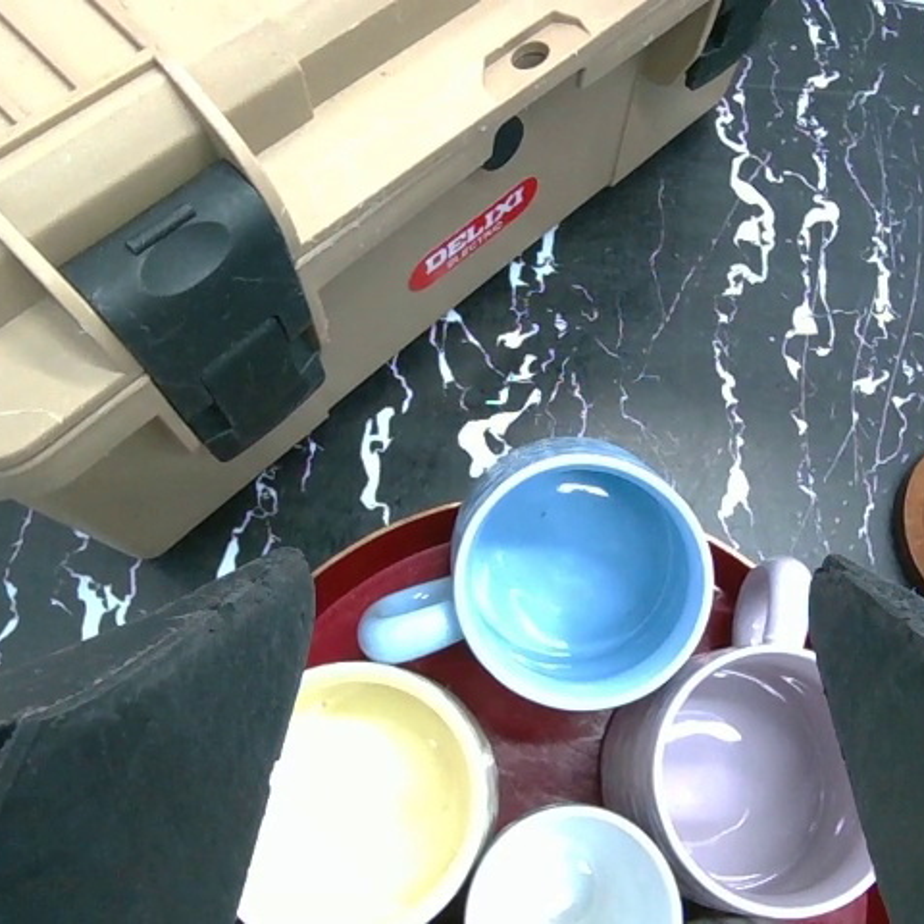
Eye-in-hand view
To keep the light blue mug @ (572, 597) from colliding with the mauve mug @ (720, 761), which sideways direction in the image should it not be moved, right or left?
right
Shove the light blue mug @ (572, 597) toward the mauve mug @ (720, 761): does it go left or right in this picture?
right
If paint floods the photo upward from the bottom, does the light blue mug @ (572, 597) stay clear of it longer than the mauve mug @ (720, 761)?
yes
